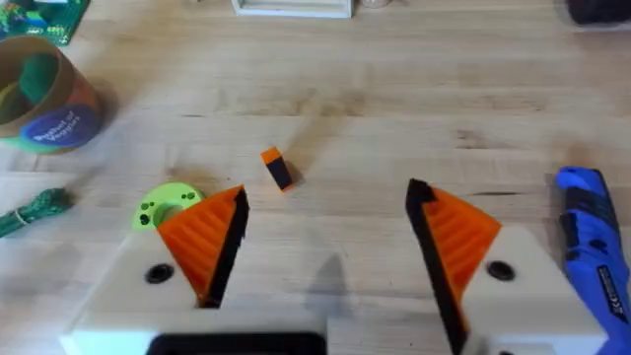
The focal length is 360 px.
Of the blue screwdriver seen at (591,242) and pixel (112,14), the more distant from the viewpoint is pixel (112,14).
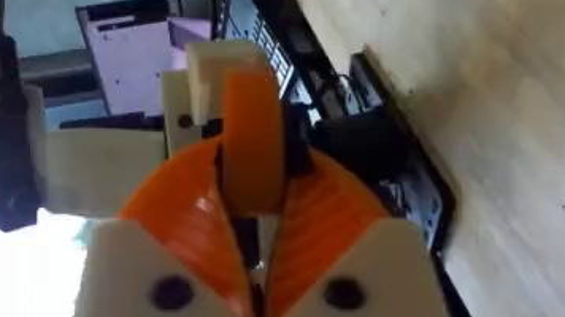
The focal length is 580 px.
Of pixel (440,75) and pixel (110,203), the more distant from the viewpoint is pixel (440,75).
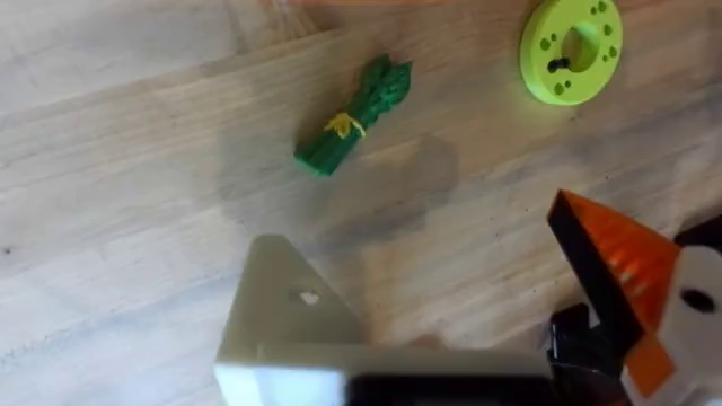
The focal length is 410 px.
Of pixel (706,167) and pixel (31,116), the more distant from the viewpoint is pixel (706,167).
